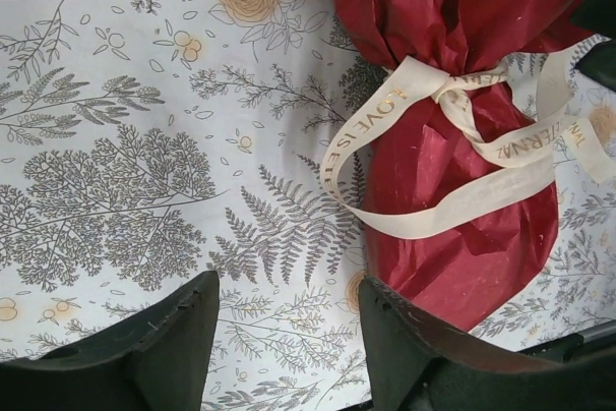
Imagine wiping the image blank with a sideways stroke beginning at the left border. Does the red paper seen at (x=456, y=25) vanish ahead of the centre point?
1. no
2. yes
1. no
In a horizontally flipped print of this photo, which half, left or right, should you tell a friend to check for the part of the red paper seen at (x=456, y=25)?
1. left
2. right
1. left
